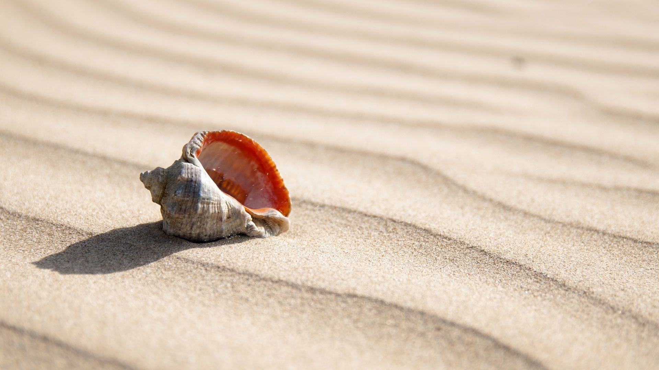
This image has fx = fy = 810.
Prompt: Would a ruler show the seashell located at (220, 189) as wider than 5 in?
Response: No

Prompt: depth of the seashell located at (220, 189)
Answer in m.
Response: 0.455 m

